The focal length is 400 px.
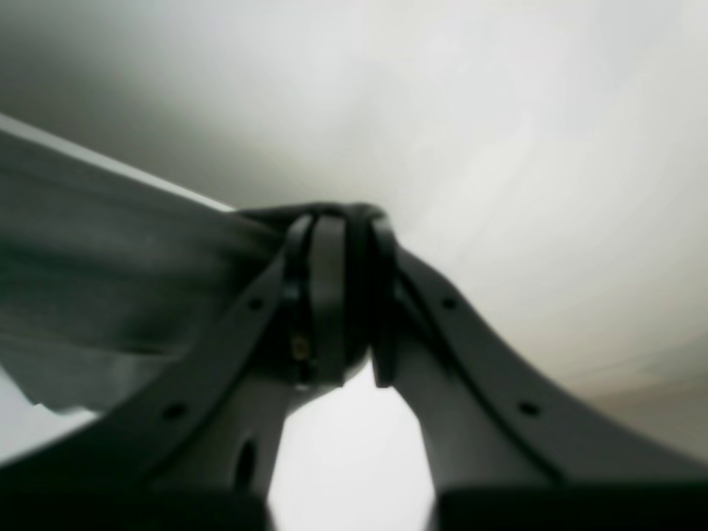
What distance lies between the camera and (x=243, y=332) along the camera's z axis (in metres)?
0.08

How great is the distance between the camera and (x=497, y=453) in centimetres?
5.7

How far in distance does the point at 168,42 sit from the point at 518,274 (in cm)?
67.1

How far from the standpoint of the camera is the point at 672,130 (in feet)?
1.66

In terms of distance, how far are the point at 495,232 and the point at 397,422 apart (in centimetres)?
34.9

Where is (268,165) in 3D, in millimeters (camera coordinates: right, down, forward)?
(-134, -156, 630)

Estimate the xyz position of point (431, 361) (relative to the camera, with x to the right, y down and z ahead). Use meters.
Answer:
(0.015, 0.018, 0.077)

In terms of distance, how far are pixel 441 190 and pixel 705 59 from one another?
33.2cm

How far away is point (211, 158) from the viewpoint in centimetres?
63.4

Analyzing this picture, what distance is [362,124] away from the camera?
554mm

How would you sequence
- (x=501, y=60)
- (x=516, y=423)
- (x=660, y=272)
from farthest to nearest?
(x=660, y=272) > (x=501, y=60) > (x=516, y=423)

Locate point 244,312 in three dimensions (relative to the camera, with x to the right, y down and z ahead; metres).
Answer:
(-0.023, 0.010, 0.083)

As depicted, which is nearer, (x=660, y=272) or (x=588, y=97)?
(x=588, y=97)

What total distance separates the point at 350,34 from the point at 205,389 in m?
0.50

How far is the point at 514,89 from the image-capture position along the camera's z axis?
49.6cm

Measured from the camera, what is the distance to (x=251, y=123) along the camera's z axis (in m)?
0.57

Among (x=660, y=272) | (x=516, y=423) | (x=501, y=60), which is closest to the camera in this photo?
(x=516, y=423)

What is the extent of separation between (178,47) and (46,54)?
0.620 feet

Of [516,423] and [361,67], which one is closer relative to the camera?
[516,423]

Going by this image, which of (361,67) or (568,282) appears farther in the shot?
(568,282)

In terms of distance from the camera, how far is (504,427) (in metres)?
0.06

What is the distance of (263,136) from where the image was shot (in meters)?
0.59

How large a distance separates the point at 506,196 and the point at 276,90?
0.37 m
